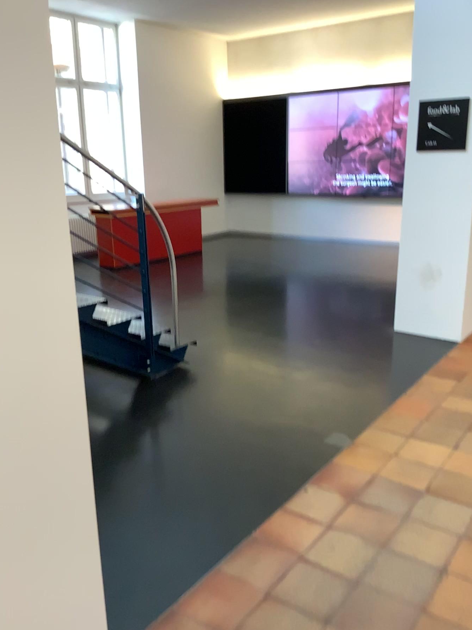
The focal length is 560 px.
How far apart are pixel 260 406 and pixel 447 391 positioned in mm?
1322

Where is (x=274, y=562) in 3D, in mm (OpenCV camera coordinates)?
(151, 983, 2250)

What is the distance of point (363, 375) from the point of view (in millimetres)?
4190

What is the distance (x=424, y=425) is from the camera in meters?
3.39

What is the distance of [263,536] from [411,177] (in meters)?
3.44

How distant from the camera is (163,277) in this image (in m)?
4.18

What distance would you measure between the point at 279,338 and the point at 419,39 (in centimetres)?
268

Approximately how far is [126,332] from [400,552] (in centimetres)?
230

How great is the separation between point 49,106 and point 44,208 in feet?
0.82

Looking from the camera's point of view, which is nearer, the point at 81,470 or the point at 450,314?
the point at 81,470

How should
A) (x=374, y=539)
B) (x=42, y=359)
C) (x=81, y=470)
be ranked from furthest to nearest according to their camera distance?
(x=374, y=539), (x=81, y=470), (x=42, y=359)

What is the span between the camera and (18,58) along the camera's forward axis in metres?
1.27

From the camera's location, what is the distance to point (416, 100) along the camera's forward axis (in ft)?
15.1

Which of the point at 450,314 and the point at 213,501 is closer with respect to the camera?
the point at 213,501

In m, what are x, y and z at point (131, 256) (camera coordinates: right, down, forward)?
(-0.68, -0.38, 3.65)

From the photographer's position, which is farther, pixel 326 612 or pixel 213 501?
pixel 213 501

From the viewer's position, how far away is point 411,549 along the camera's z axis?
2.30m

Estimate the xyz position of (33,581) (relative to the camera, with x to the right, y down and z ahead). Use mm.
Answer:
(-548, 721, 1538)

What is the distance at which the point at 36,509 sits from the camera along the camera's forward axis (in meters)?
1.50

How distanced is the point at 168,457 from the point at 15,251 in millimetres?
1929

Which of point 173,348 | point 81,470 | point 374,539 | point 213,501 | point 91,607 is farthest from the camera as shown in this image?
point 173,348

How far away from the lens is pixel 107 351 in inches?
152

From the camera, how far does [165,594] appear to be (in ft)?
6.86
